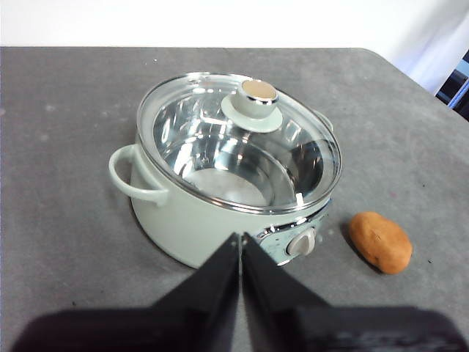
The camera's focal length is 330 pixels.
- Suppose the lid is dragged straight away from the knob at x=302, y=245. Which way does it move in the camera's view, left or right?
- left
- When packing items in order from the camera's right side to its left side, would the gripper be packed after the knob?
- yes
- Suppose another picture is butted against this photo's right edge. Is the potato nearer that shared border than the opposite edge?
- yes
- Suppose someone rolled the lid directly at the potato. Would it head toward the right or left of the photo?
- right
